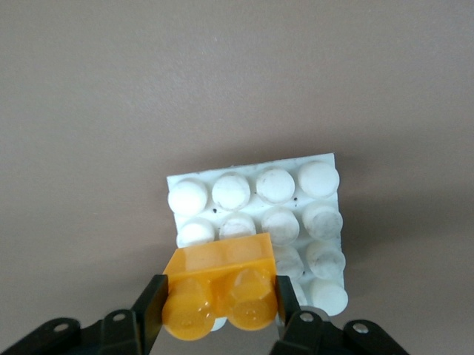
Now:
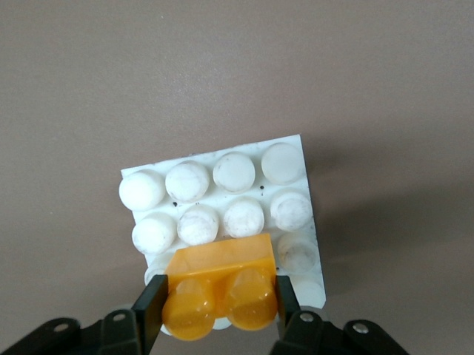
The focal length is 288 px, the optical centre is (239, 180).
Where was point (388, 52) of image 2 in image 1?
[417, 84]
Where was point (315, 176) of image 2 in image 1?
[344, 191]
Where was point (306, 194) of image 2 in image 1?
[337, 208]
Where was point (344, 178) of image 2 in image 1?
[369, 194]
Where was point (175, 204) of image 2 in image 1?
[214, 211]
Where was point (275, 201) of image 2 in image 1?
[310, 213]
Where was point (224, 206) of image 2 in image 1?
[261, 215]
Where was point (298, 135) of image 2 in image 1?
[332, 154]
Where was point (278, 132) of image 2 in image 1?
[314, 149]
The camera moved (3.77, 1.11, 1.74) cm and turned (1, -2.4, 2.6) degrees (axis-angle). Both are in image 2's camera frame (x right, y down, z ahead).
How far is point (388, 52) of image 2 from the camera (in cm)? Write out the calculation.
Same point in image 1: (417, 84)
Lens distortion: small
Corrected for the turn = (417, 84) rotated by (-1, 2.4, -2.6) degrees = (428, 79)
Disparity in x = 428 − 388 = 40 px
Pixels from centre = 428 − 239 = 189 px
Depth = (focal length × move right − pixels from centre × move ahead) ÷ disparity = (288 × 3.77 − 189 × 1.74) ÷ 40 = (1085.76 − 328.86) ÷ 40 = 756.9 ÷ 40 = 18.9 cm
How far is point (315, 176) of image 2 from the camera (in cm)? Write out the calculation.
Same point in image 1: (344, 191)
Lens distortion: small
Corrected for the turn = (344, 191) rotated by (-1, 2.4, -2.6) degrees = (358, 191)
Disparity in x = 358 − 315 = 43 px
Pixels from centre = 358 − 239 = 119 px
Depth = (focal length × move right − pixels from centre × move ahead) ÷ disparity = (288 × 3.77 − 119 × 1.74) ÷ 43 = (1085.76 − 207.06) ÷ 43 = 878.7 ÷ 43 = 20.4 cm
